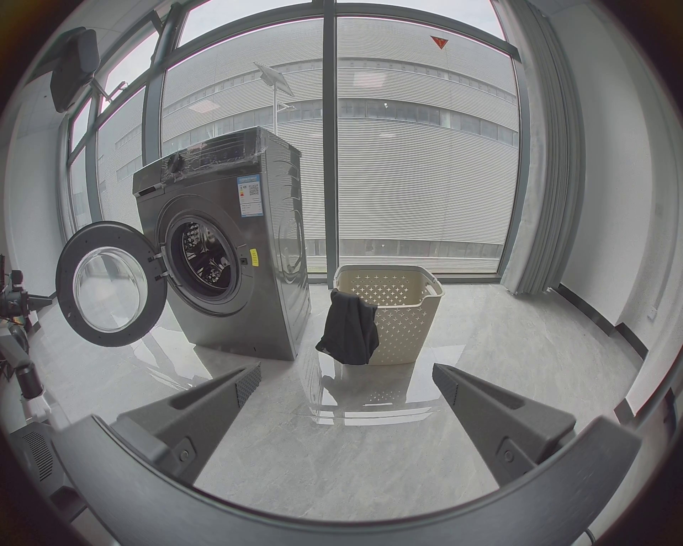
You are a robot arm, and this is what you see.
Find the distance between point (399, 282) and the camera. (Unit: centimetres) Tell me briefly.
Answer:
By my estimate, point (399, 282) is 79.9 cm from the camera.
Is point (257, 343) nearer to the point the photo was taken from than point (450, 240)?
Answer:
Yes
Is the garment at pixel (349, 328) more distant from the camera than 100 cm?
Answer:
No
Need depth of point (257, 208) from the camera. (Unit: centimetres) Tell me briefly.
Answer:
The depth of point (257, 208) is 45.0 cm.
